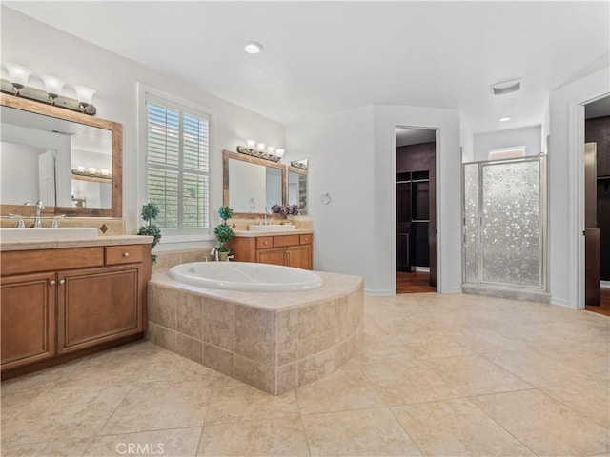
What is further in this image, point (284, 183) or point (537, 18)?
point (284, 183)

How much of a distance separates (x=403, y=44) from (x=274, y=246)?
2.55m

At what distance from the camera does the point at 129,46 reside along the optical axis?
263cm

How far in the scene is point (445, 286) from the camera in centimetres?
411

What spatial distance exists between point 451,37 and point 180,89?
272 cm

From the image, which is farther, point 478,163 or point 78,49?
point 478,163

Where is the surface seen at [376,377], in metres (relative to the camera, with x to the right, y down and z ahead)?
(0.44, 0.92, 1.85)

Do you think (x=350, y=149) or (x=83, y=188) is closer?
(x=83, y=188)

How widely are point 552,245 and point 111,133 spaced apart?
4.89 m

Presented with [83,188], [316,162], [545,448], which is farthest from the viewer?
[316,162]

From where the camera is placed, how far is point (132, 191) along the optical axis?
292 centimetres

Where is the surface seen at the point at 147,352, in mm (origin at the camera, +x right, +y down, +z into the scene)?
(-1182, 932, 2244)

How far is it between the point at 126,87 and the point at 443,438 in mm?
3595

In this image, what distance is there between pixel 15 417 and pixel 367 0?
10.4 ft

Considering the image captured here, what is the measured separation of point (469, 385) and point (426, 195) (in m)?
4.75

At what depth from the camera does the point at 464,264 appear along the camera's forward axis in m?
4.14

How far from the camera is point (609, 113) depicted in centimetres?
413

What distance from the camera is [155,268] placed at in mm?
3041

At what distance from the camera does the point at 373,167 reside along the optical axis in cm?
397

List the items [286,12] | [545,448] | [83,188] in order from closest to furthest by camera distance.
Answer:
1. [545,448]
2. [286,12]
3. [83,188]

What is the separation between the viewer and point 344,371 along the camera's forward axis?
1.92m

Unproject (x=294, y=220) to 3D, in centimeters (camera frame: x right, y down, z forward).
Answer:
(-16, -13, 474)

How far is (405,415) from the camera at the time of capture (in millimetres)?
1478
